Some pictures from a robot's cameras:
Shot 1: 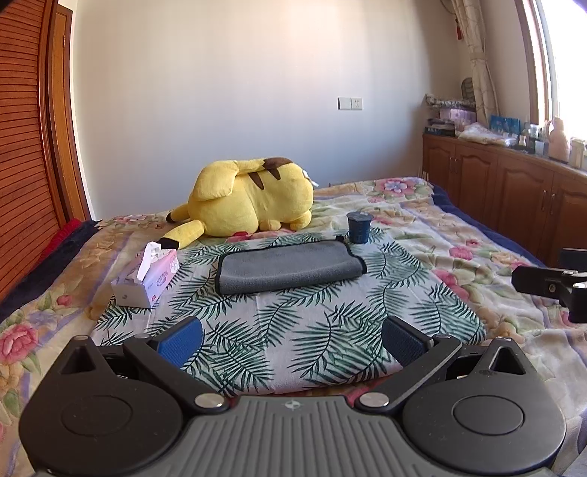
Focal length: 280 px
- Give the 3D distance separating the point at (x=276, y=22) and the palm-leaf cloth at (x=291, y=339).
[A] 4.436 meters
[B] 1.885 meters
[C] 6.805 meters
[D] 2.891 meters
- B
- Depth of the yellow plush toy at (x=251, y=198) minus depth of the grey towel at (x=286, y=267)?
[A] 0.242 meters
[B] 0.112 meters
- A
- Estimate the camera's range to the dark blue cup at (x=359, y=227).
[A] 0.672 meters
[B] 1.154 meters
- A
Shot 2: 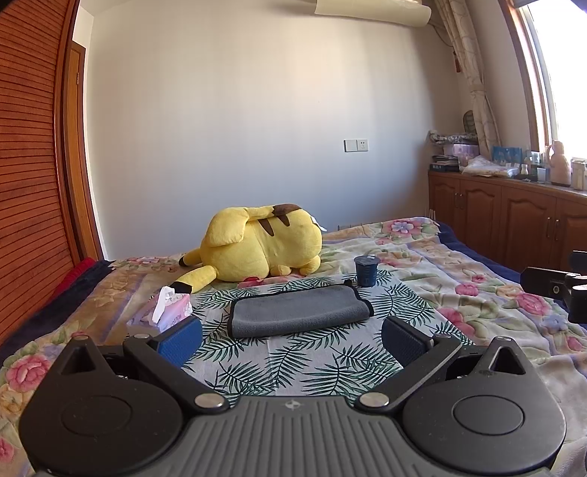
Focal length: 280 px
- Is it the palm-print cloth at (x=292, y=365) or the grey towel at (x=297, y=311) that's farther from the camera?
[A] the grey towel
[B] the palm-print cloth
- A
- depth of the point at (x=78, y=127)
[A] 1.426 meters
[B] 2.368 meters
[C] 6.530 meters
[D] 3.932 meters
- A
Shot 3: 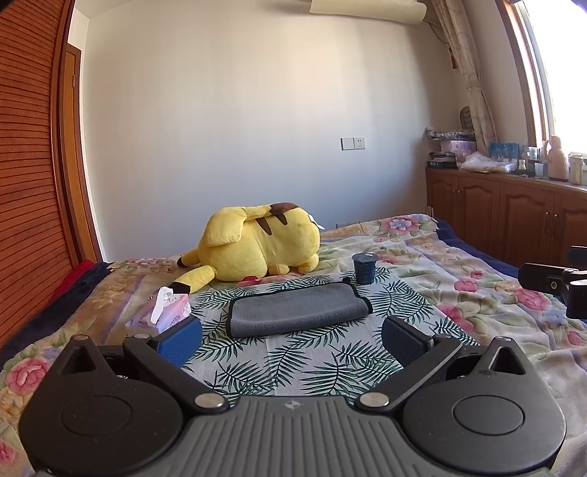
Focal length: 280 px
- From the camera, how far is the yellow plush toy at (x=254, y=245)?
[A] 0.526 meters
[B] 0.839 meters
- B
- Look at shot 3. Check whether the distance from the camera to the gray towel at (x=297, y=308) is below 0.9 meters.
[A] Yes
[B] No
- A
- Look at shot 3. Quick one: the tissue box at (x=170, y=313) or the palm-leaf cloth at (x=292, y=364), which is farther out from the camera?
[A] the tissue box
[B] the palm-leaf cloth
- A
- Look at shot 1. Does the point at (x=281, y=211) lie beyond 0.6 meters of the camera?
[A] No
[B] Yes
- B
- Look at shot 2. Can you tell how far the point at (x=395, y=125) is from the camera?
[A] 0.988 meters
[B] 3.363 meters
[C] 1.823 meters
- C
